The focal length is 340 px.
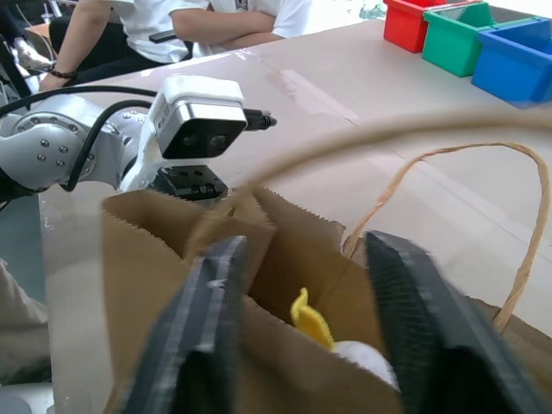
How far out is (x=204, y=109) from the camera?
0.192m

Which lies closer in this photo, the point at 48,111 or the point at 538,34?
the point at 48,111

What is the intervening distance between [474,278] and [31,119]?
36.0cm

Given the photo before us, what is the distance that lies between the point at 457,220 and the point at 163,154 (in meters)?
0.269

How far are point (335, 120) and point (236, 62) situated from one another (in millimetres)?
261

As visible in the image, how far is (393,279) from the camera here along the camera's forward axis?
0.078 meters

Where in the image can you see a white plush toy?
(362, 360)

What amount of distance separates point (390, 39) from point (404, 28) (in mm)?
40

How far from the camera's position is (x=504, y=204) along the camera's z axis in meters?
0.328

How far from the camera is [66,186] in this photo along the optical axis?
0.275m

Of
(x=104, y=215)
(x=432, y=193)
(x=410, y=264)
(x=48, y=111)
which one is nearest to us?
(x=410, y=264)

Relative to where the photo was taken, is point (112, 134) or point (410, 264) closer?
point (410, 264)

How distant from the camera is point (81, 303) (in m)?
0.265

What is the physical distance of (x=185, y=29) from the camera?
34.83 inches

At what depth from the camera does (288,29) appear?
0.896m

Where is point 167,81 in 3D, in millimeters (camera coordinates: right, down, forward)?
(-60, -73, 195)

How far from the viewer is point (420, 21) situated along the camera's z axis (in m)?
0.591

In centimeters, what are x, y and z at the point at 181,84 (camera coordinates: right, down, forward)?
(-5.1, -6.9, 19.2)
